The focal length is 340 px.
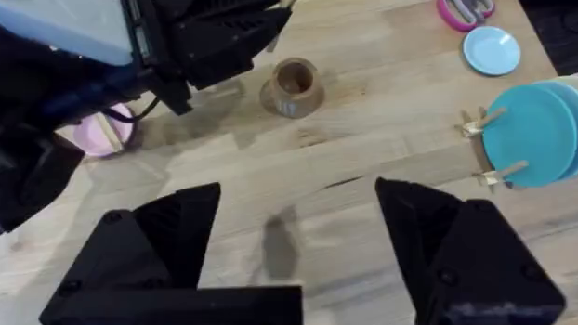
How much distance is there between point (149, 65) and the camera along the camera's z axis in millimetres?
241

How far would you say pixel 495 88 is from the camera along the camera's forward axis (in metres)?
0.46

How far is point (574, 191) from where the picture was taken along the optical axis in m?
0.42

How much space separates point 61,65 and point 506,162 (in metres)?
0.46

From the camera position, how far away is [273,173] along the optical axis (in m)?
0.44

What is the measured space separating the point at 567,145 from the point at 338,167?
237mm

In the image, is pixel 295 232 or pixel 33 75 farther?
pixel 295 232

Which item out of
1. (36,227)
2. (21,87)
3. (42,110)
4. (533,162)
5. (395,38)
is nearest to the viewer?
(21,87)

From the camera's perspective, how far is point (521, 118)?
37.4 centimetres

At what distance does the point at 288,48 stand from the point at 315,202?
0.23 m

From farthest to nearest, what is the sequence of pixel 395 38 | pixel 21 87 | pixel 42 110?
1. pixel 395 38
2. pixel 42 110
3. pixel 21 87

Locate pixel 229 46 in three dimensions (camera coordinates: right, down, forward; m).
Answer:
(-0.044, -0.087, 0.254)

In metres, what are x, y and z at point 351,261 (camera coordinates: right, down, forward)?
(0.075, 0.118, 0.405)

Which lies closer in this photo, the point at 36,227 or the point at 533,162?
the point at 533,162

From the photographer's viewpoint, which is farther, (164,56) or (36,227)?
(36,227)

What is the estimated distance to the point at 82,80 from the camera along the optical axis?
0.26 m

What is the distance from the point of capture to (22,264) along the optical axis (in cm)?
41.3

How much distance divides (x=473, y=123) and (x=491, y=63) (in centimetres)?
10.5

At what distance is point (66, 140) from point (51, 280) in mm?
210

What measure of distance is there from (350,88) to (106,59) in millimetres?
315

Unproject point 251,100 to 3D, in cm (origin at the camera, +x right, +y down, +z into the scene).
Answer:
(-5.2, -8.5, 46.7)

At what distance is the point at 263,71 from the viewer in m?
0.48

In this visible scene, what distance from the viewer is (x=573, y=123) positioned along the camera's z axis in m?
0.32
